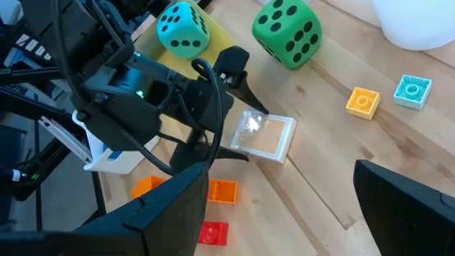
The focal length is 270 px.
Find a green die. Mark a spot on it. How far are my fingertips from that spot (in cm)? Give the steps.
Where the fingertips would meet: at (287, 176), depth ≈ 10.9 cm
Green die: at (286, 31), depth ≈ 37.5 cm
Ahead = object depth - fingertip depth = 37.5 - 10.9 = 26.6 cm
Right of the fingertips ≈ 2.4 cm
Down from the fingertips ≈ -15.7 cm
Distance = √(ahead² + right² + down²) = √(26.6² + 2.4² + (-15.7)²) = 31.0 cm
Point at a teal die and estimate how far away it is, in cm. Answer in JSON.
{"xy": [182, 27], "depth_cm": 51.7}
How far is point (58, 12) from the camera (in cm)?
25.9
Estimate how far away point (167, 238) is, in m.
0.069
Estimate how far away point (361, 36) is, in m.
0.403
